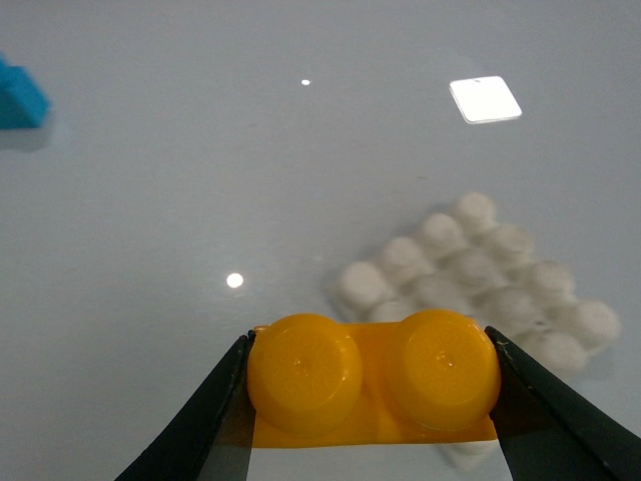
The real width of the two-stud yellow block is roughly 2.7cm.
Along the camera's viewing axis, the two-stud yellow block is 8.5cm out.
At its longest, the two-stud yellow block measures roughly 5.2cm.
